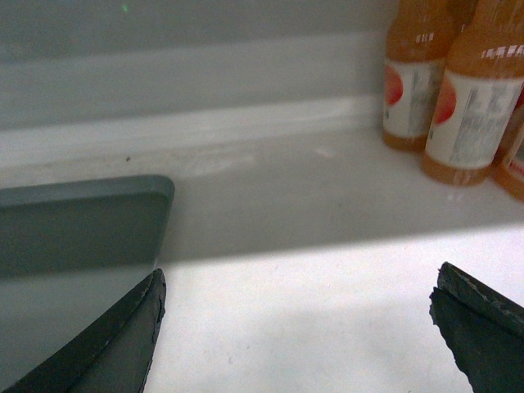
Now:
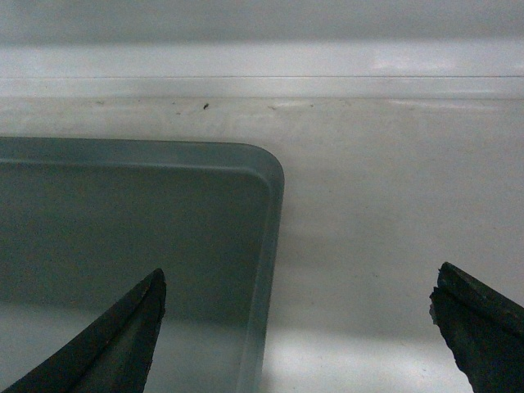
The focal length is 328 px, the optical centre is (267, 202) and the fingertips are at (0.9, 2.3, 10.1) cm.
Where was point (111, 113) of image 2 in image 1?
[57, 171]
